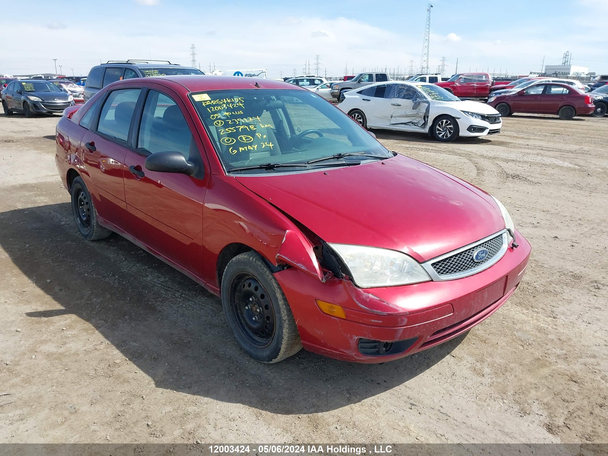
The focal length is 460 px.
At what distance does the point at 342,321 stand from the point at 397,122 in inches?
470

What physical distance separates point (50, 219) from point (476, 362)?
5.36m

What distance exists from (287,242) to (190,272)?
4.17 feet

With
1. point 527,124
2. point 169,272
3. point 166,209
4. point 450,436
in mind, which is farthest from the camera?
point 527,124

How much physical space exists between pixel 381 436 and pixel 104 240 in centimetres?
394

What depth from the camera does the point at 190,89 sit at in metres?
3.61

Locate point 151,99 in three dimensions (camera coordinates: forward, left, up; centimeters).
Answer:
(387, 127, 108)

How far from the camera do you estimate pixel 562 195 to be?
7.21 m

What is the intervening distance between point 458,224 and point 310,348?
118 centimetres

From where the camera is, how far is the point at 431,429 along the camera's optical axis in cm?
250

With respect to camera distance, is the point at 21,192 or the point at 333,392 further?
the point at 21,192

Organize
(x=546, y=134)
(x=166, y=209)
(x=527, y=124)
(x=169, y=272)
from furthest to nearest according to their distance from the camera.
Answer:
(x=527, y=124)
(x=546, y=134)
(x=169, y=272)
(x=166, y=209)

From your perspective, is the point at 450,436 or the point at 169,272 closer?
the point at 450,436

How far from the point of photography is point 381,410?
2.64 metres

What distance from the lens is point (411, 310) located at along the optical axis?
7.92 feet

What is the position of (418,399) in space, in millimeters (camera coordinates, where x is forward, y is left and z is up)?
(2732, -674, -1013)

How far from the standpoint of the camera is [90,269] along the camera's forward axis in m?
4.45

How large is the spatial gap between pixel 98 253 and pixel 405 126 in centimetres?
1045

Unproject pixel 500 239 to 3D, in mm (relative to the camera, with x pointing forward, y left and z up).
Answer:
(3043, -1290, -77)

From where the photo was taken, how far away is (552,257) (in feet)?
15.7

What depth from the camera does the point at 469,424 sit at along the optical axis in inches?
99.6

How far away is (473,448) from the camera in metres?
2.38
